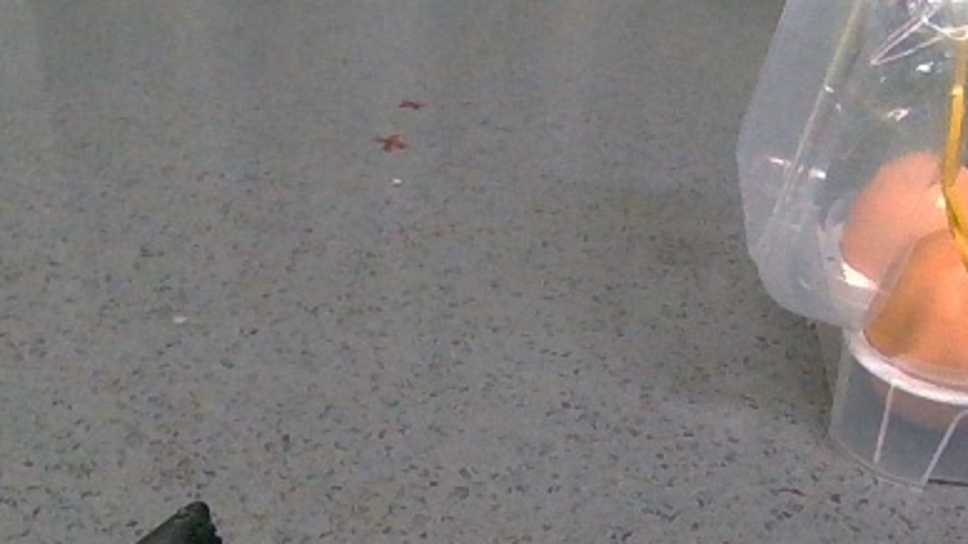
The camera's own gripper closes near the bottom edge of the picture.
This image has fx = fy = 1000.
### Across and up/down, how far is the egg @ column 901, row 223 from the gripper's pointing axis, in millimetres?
86 to the right and 35 down

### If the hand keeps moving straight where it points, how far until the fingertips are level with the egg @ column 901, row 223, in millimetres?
160

